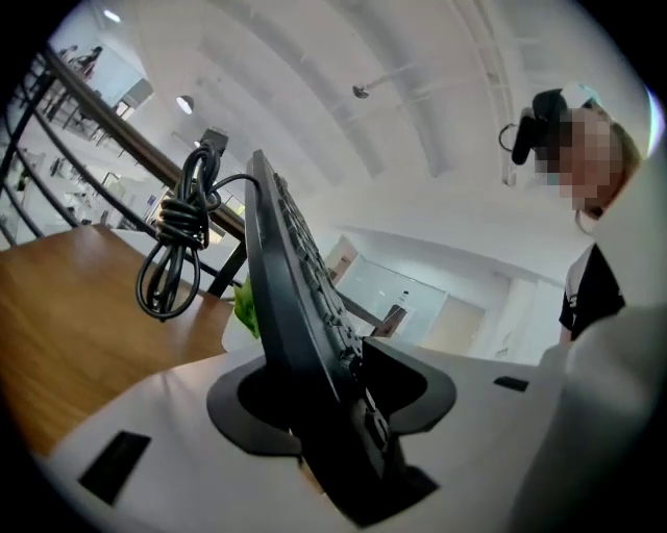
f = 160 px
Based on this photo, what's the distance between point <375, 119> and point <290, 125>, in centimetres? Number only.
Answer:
212.4
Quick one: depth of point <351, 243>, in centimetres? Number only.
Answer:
432.5
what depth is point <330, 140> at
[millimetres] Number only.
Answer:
2964
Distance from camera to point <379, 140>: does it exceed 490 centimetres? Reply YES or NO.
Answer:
NO
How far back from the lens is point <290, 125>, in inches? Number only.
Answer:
117.8
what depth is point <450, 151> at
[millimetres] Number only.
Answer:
1804
